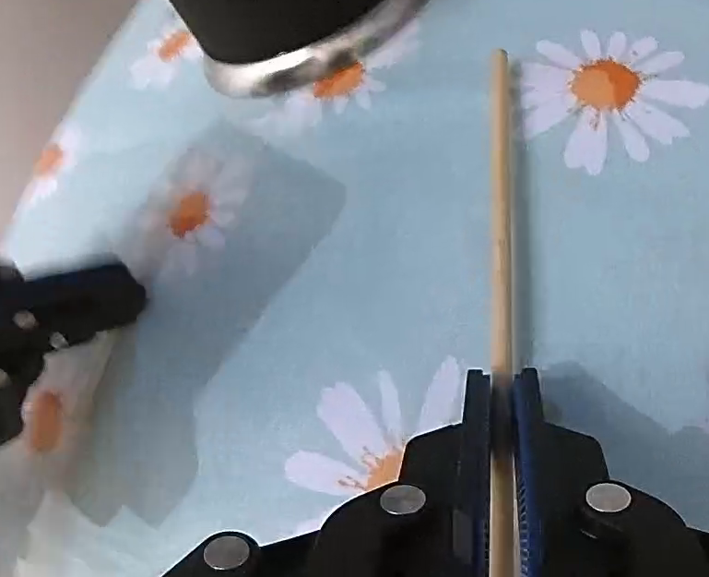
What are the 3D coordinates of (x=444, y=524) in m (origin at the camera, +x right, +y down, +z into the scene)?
(0.012, 0.036, 0.081)

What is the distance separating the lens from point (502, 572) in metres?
0.114

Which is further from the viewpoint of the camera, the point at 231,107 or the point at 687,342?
the point at 231,107

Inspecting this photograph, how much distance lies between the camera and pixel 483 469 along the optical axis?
9.1cm

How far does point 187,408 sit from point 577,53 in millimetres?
172

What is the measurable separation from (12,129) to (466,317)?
1482 mm

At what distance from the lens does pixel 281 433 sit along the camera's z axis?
15.5 centimetres

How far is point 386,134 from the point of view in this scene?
18.6cm

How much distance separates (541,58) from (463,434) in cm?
13.3

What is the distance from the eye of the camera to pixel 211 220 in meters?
0.205

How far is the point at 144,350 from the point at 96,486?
53 millimetres

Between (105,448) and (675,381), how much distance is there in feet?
0.591

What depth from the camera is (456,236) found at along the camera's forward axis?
157 mm

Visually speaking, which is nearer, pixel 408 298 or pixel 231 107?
pixel 408 298

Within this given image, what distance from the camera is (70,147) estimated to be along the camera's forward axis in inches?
11.37

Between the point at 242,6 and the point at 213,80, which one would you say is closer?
the point at 242,6

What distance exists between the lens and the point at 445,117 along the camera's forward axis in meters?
0.178

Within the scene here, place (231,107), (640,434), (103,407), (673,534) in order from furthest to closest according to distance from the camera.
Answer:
(231,107) → (103,407) → (640,434) → (673,534)

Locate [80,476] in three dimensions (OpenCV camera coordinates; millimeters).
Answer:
(-104, 68, 184)

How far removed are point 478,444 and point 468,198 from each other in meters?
0.084

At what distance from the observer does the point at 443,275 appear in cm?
15.4

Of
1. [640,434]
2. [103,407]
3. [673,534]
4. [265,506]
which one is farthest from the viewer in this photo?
[103,407]

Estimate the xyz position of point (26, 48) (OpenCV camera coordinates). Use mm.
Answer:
(-900, -580, 1213)
